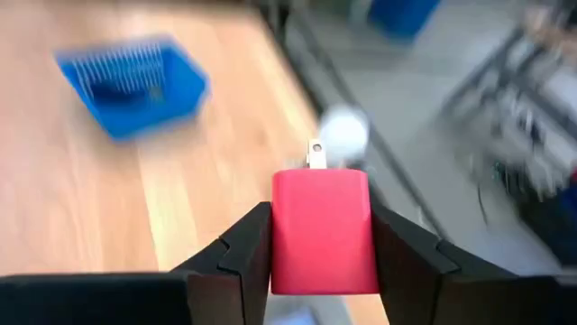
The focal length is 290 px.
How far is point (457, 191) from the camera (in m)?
1.88
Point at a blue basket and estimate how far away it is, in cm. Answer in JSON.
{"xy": [137, 80], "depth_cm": 42.5}
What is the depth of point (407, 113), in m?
2.23
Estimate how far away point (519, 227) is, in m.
1.89
